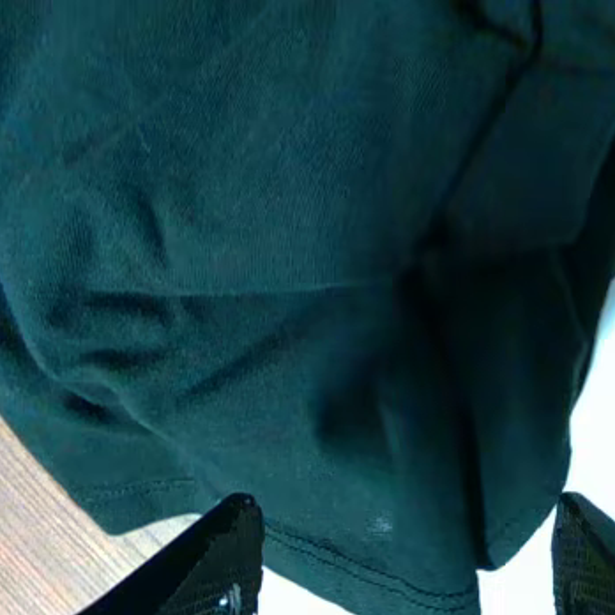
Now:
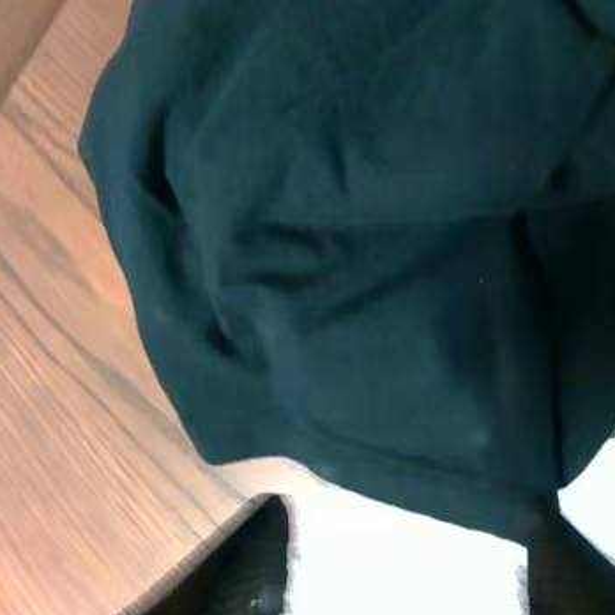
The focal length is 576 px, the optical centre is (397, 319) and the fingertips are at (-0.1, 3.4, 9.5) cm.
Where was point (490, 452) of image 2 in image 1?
[395, 545]
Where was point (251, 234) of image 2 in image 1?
[69, 307]
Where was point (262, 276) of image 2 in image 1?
[93, 355]
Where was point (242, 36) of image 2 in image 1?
[17, 44]
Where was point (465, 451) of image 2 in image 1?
[370, 538]
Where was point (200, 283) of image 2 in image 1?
[33, 358]
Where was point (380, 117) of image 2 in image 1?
[200, 159]
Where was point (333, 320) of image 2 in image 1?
[189, 403]
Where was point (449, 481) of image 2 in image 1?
[355, 572]
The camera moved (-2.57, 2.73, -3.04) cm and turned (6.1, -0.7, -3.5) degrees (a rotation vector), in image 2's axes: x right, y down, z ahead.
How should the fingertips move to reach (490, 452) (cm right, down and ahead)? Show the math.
Same point in image 1: (395, 545)
Lens distortion: small
Corrected for the turn = (395, 545) rotated by (-6.1, 0.7, 3.5) degrees = (386, 619)
Shift in y = 619 - 452 = 167 px
Pixels from centre = 619 - 319 = 300 px
Depth = (focal length * move down - pixels from centre * move ahead) / shift = (576 * 2.73 - 300 * (-3.04)) / 167 = (1572.48 - (-912)) / 167 = 2484.48 / 167 = 14.9 cm
Right of the camera = (x - centre x) * depth / focal length = (490 - 397) * 14.9 / 576 = 2.4 cm
Down from the camera = (y - centre y) * depth / focal length = (452 - 319) * 14.9 / 576 = 3.4 cm
From the fingertips = (right, down, depth) - fingertips = (2.4, 3.4, 14.9) - (-0.1, 3.4, 9.5) = (2.5, 0.0, 5.4) cm
Between the fingers? no
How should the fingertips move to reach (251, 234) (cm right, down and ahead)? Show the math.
Same point in image 1: (69, 307)
Lens distortion: small
Corrected for the turn = (69, 307) rotated by (-6.1, 0.7, 3.5) degrees = (77, 349)
Shift in x = 77 - 251 = -174 px
Pixels from centre = 77 - 397 = -320 px
Depth = (focal length * move right - pixels from centre * move ahead) / shift = (576 * (-2.57) - (-320) * (-3.04)) / (-174) = (-1480.32 - 972.8) / (-174) = -2453.12 / (-174) = 14.1 cm
Right of the camera = (x - centre x) * depth / focal length = (251 - 397) * 14.1 / 576 = -3.6 cm
Down from the camera = (y - centre y) * depth / focal length = (234 - 319) * 14.1 / 576 = -2.1 cm
From the fingertips = (right, down, depth) - fingertips = (-3.6, -2.1, 14.1) - (-0.1, 3.4, 9.5) = (-3.5, -5.5, 4.6) cm
Between the fingers? no
